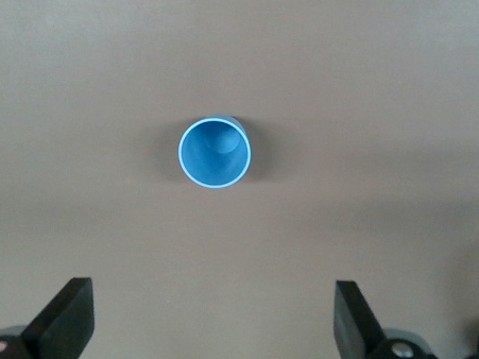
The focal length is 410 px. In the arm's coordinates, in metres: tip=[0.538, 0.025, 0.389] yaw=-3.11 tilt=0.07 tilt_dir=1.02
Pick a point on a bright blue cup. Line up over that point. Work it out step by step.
Bright blue cup: pixel (215, 153)
Where the gripper would land: (244, 135)
Gap right in the picture ≈ -0.040 m
Gap up in the picture ≈ -0.025 m
Picture right, in the arm's axes = (cos(yaw), sin(yaw)) = (cos(-3.11), sin(-3.11)) = (-1.000, -0.032)
Picture up, in the arm's axes = (-sin(yaw), cos(yaw)) = (0.032, -1.000)
Move = gap right × picture right + gap up × picture up = -0.040 × (-1.000, -0.032) + (-0.025) × (0.032, -1.000) = (0.039, 0.026) m
Goal = tip + move = (0.538, 0.025) + (0.039, 0.026) = (0.577, 0.051) m
Length of the move = √(0.039² + 0.026²) = 0.047 m
Already lined up (within 0.02 m)? 0.047 ≥ 0.02, so no
